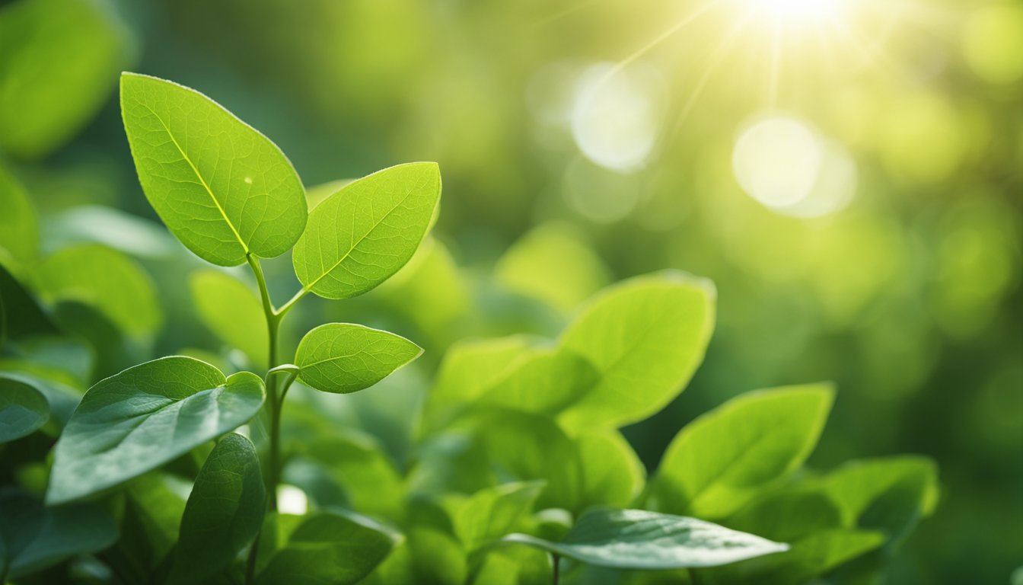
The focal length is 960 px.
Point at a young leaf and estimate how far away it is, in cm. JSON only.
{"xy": [651, 541], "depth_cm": 20.6}
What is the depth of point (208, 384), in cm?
20.0
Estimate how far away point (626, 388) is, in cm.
26.5
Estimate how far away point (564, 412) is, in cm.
26.8
